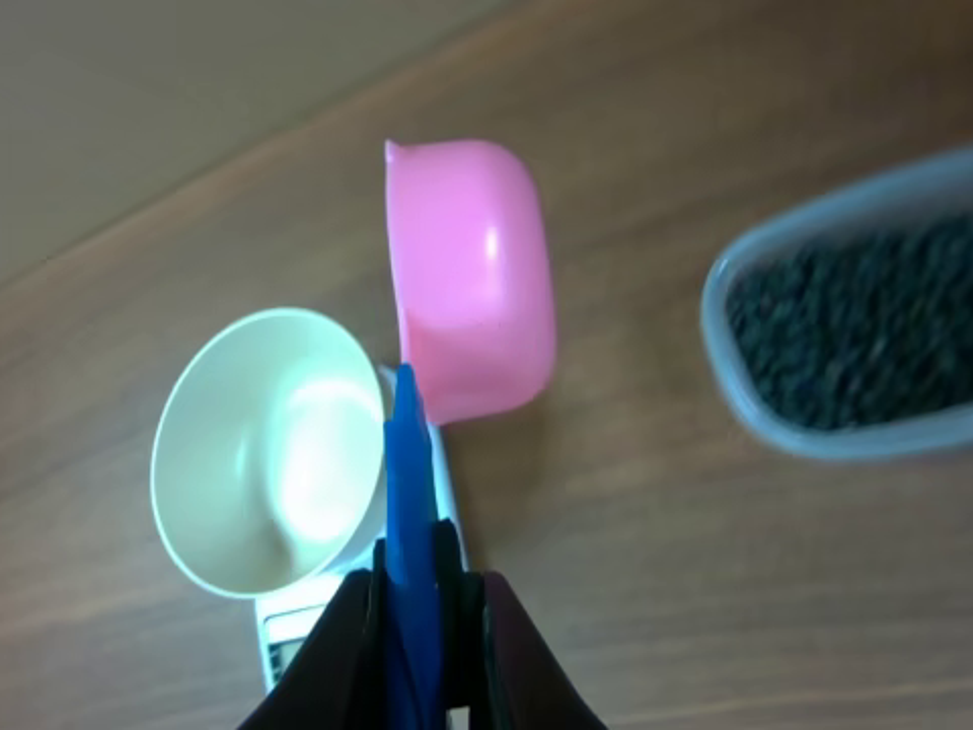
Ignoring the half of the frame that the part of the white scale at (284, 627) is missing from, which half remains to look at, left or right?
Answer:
left
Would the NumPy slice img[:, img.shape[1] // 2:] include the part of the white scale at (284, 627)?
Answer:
no
